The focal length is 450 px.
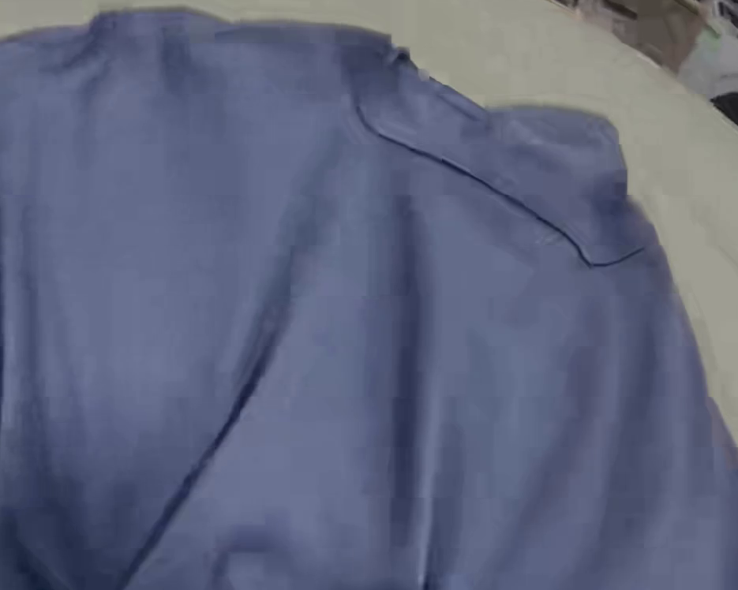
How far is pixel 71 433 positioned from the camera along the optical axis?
91mm

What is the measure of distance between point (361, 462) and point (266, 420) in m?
0.03

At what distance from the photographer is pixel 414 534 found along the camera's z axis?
0.11m

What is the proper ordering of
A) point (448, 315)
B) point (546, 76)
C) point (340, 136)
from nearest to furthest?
point (448, 315) → point (340, 136) → point (546, 76)

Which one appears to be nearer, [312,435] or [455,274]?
[312,435]

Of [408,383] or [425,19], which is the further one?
[425,19]

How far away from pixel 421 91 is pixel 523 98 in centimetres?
7.5

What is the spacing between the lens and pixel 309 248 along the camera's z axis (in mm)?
138

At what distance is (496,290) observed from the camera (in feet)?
0.49

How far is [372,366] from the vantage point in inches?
4.91

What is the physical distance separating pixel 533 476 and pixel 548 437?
0.01m

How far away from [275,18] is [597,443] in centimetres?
26.7

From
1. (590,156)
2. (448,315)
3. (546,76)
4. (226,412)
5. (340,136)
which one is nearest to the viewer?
(226,412)

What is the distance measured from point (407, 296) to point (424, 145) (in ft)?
0.24

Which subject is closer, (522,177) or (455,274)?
(455,274)

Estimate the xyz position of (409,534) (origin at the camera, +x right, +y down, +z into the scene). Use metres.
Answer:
(0.013, 0.060, 0.106)

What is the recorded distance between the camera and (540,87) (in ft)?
0.88

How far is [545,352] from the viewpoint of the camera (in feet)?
0.48

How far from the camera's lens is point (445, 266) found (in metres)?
0.15

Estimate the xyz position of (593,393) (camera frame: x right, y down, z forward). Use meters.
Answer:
(0.078, 0.029, 0.144)

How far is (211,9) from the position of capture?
0.24 m

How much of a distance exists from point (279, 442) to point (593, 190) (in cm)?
18.3

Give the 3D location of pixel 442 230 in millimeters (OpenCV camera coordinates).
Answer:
(25, -22, 153)
